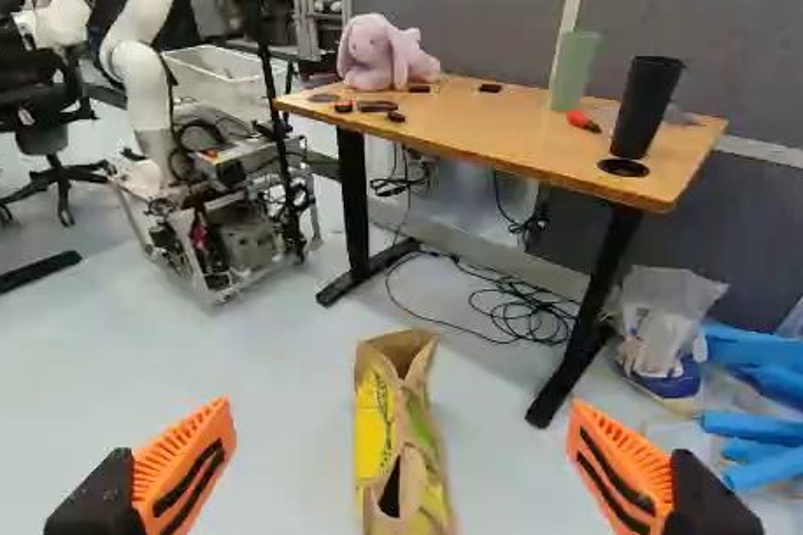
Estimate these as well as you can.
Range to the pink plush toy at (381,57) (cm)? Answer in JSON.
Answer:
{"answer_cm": 118.4}
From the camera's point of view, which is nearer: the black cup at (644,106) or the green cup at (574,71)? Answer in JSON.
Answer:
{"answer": "black cup"}
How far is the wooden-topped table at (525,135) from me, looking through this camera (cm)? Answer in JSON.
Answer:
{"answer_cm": 93.5}
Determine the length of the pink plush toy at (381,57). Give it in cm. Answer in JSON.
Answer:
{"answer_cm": 26.2}
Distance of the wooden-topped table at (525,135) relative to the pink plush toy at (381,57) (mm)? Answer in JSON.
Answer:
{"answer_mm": 534}
